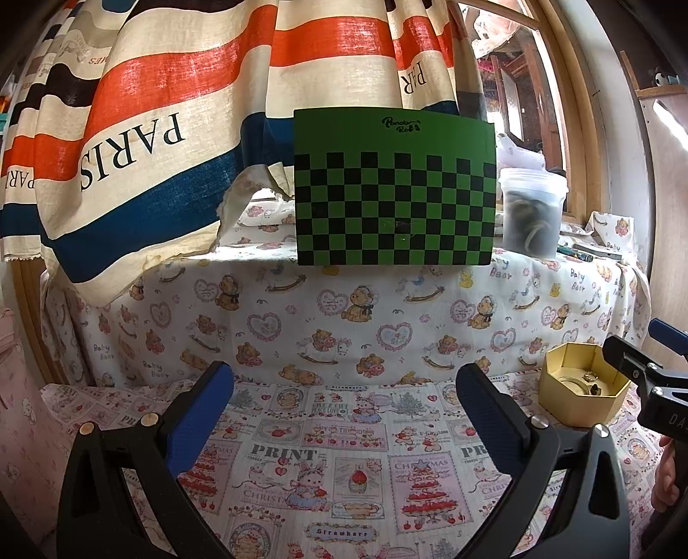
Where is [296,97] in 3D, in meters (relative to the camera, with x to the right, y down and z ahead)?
(-0.057, -0.235, 0.263)

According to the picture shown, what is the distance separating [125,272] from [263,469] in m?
0.248

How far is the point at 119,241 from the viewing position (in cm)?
19.5

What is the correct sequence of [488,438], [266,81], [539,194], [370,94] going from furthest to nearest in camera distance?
[370,94]
[539,194]
[266,81]
[488,438]

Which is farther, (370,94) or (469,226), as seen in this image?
(370,94)

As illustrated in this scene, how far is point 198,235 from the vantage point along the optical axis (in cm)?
25.1

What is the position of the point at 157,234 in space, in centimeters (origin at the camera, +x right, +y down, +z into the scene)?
(-18.7, -5.4, 21.6)

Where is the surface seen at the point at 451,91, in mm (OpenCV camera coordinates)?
(130, -234, 232)

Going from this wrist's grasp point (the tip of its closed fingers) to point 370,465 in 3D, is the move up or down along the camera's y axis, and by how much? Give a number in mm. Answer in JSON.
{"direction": "down", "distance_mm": 105}

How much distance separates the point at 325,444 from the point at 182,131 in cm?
32.3

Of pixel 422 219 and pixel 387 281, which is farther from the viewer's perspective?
pixel 387 281

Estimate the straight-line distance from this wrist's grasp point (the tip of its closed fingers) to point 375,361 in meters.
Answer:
0.151

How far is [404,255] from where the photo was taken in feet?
0.704

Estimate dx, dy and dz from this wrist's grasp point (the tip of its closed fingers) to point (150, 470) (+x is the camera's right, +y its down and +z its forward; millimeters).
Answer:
(-48, 12, -90)

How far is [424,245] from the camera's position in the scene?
8.31 inches

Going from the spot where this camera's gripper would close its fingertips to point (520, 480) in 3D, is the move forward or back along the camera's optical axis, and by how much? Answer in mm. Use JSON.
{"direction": "back", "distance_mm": 90}

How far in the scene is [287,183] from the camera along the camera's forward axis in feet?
0.807

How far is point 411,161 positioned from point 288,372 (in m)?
0.241

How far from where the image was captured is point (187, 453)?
2.36 inches

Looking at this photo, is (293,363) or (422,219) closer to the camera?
(422,219)

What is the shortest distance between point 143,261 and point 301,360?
0.690 ft

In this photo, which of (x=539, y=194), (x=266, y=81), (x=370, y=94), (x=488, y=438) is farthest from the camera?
(x=370, y=94)

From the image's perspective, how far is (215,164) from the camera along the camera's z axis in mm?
229

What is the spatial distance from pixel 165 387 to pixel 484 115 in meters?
0.499

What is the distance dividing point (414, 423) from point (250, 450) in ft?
0.489

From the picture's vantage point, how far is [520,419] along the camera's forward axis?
0.200 ft

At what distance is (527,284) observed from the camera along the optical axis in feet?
0.793
